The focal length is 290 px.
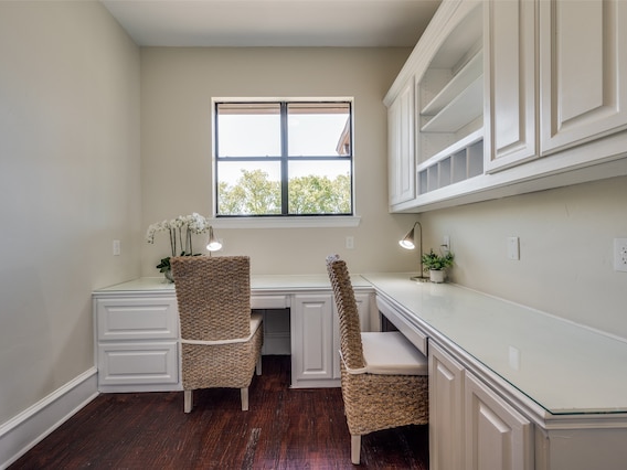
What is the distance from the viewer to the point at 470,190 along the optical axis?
4.64 ft

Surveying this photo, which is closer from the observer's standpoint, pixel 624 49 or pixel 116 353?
pixel 624 49

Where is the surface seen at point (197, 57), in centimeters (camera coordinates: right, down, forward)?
(-106, -161, 266)

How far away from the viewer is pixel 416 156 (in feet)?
6.61

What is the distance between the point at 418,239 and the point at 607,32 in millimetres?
2066

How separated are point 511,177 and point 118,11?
291 centimetres

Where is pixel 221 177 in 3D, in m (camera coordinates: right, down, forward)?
(-0.87, -0.55, 2.77)

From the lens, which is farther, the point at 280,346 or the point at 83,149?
the point at 280,346

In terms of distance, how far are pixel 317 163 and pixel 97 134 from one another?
175 cm

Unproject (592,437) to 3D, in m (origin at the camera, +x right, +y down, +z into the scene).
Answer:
(0.61, 0.44, 0.66)

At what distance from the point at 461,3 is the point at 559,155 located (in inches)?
38.5

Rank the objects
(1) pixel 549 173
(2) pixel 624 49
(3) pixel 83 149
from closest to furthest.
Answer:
(2) pixel 624 49 → (1) pixel 549 173 → (3) pixel 83 149

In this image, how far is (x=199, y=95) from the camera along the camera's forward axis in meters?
2.67

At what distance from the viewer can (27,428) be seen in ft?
4.94

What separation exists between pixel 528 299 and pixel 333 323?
1.17m

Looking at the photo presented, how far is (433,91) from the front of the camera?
1.96 meters

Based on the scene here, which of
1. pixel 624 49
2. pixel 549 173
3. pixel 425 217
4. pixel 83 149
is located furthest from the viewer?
pixel 425 217

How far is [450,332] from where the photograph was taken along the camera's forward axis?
1116mm

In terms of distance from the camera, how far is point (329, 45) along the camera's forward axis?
266 centimetres

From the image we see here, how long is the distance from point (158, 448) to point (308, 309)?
1.15 m

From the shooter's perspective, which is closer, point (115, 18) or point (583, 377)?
point (583, 377)

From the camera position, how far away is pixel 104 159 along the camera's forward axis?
217cm

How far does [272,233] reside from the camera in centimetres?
269
